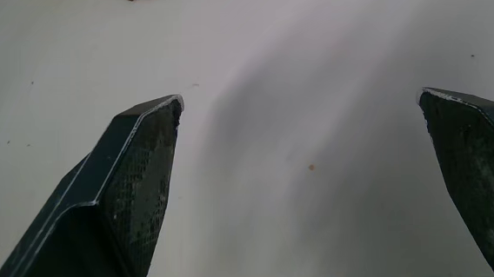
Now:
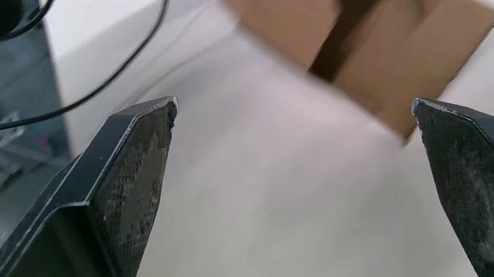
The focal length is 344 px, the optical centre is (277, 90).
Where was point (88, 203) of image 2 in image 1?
on the gripper
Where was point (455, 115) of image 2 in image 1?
on the gripper
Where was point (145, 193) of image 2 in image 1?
on the gripper
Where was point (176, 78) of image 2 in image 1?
out of view
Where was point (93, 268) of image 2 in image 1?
on the gripper
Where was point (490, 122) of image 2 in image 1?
on the gripper
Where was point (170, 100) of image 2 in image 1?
on the gripper
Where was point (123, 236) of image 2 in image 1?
on the gripper
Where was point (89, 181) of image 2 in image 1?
on the gripper
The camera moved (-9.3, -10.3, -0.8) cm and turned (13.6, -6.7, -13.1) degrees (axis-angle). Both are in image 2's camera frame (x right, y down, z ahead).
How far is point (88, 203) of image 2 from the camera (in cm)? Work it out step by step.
Match in image 1: it moves with the camera, so can't triangulate
Estimated depth ≈ 5.6 cm
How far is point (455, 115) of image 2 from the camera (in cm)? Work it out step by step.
Match in image 1: it moves with the camera, so can't triangulate
Estimated depth ≈ 8.1 cm
